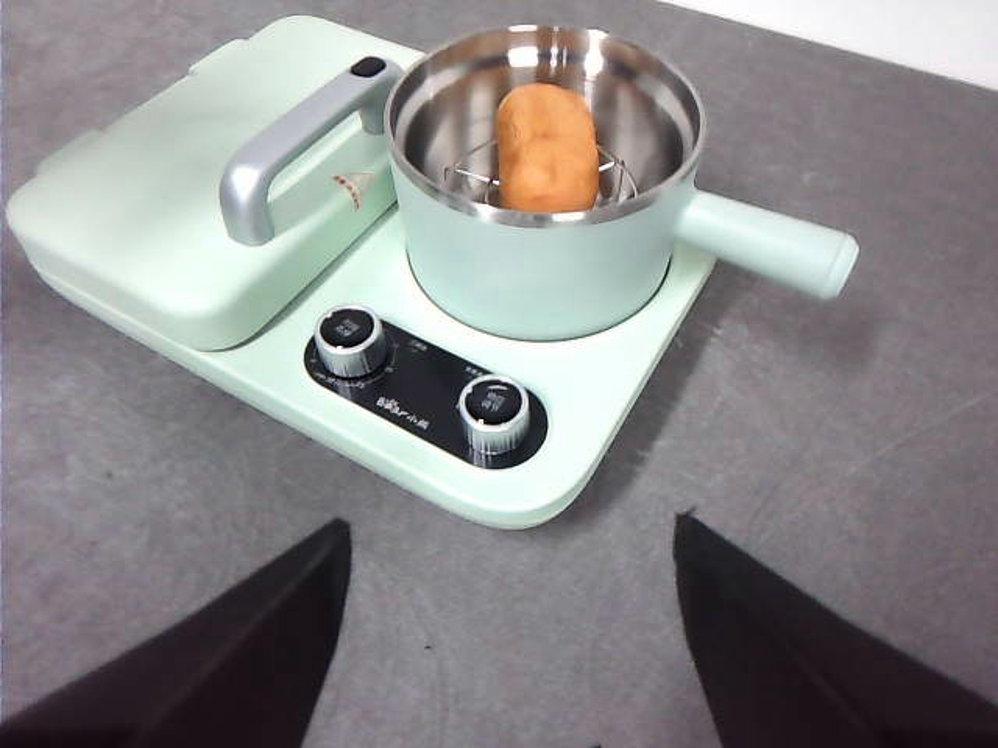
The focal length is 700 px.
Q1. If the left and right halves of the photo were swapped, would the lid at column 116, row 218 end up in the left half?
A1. no

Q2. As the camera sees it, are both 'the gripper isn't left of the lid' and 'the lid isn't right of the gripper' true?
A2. yes

